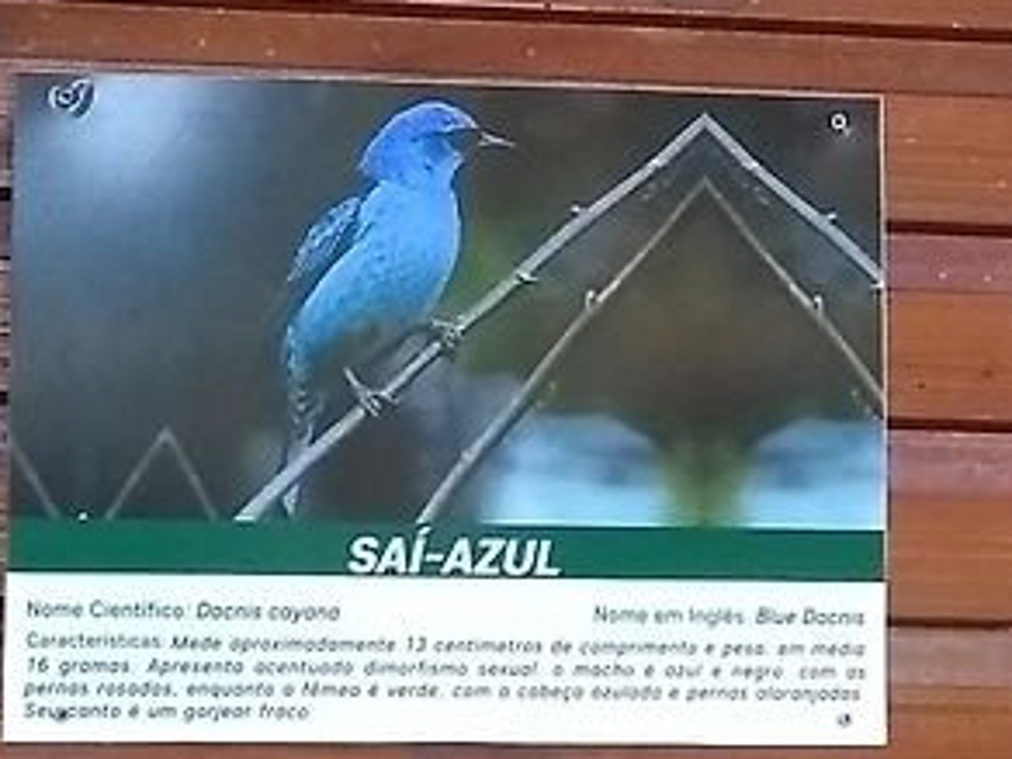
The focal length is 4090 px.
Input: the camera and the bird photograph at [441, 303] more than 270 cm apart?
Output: no
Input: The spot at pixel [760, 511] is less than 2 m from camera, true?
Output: yes
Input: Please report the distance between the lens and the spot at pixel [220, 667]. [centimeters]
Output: 138.7 cm
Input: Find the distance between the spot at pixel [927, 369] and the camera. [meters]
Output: 1.437 m
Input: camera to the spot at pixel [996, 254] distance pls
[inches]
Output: 56.9 in
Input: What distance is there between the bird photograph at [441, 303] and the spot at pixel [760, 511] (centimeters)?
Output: 13.2 cm
